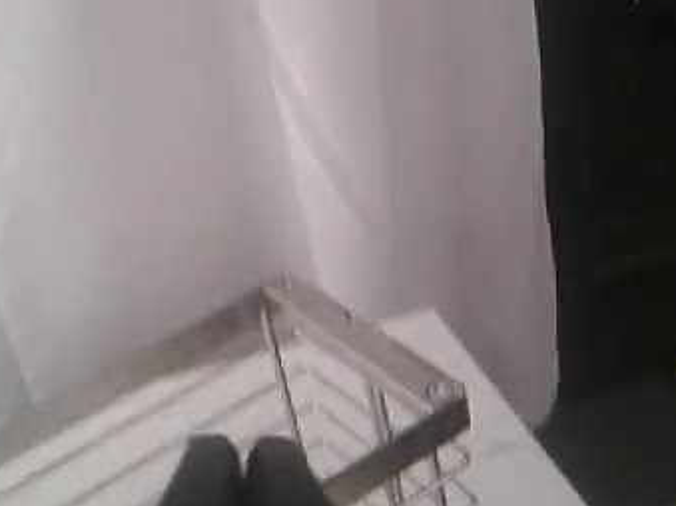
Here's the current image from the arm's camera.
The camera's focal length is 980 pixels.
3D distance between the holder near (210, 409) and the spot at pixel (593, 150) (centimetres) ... 205.8
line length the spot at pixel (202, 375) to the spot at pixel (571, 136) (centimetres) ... 197.1
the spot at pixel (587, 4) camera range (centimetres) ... 242.0
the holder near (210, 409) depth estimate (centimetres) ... 69.5
